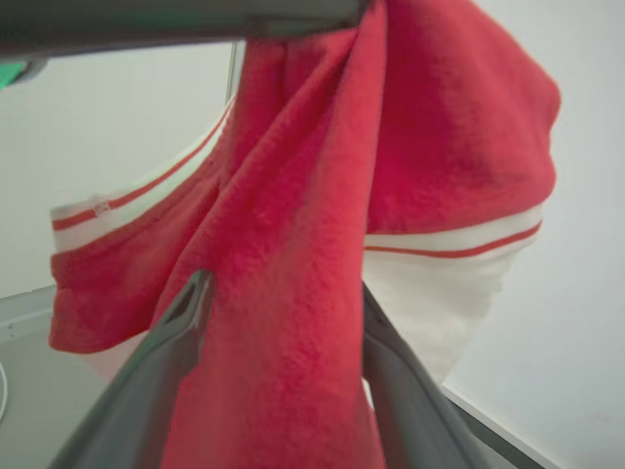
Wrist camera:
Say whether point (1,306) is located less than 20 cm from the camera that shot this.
No
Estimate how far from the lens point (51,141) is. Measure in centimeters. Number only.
47.6
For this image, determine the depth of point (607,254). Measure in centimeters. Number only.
48.0
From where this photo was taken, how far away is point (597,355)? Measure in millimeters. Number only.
481
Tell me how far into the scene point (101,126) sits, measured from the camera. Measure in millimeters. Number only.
539
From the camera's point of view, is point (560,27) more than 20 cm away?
Yes
